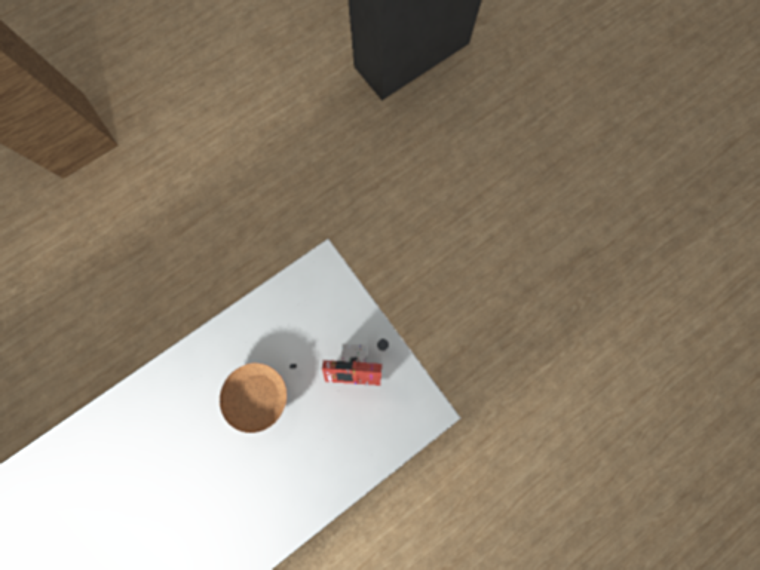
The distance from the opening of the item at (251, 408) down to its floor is 35 mm.
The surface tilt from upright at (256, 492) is 90 degrees.
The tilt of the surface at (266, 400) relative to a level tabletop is 0 degrees.
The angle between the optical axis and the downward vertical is 11 degrees.
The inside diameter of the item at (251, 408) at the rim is 168 mm.
